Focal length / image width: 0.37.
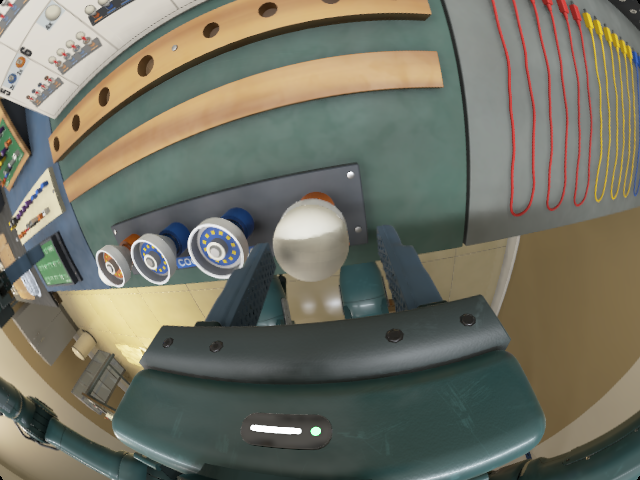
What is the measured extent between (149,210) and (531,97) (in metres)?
0.521

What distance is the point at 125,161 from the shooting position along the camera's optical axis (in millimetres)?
226

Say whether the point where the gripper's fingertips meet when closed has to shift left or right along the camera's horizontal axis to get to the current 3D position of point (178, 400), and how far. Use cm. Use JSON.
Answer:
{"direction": "left", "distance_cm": 3.8}

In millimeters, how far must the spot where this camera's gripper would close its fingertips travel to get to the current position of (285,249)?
26

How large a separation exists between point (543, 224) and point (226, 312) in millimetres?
414

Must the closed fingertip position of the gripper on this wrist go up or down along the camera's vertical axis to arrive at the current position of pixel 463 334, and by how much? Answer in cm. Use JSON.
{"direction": "down", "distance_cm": 1.9}

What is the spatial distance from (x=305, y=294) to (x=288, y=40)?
130.6 centimetres

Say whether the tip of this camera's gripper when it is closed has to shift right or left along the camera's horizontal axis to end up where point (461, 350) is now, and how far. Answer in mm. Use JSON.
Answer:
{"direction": "right", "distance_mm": 31}

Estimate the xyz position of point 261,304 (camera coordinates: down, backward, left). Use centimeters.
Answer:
(3.5, -12.4, 3.2)

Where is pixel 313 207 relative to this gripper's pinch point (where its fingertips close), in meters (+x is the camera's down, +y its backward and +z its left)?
(-0.028, -0.017, 0.007)

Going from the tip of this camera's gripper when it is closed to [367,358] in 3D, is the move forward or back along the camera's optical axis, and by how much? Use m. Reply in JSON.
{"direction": "back", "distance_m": 0.102}

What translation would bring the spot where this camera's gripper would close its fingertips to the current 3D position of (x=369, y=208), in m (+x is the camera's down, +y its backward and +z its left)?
(-0.040, -0.107, -0.052)

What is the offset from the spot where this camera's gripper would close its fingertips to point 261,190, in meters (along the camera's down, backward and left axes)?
(-0.056, -0.088, 0.063)

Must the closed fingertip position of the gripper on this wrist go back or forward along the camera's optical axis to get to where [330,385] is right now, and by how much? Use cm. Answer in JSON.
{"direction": "back", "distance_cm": 10.6}

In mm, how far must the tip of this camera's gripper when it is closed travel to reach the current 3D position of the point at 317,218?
21

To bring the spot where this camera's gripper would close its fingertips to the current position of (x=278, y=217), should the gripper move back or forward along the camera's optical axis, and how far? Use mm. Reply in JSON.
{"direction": "forward", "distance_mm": 101}

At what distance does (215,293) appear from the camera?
55.88 inches

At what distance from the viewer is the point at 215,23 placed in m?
0.154

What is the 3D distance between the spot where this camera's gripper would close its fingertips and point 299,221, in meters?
0.024

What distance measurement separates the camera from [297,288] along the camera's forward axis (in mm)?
1358
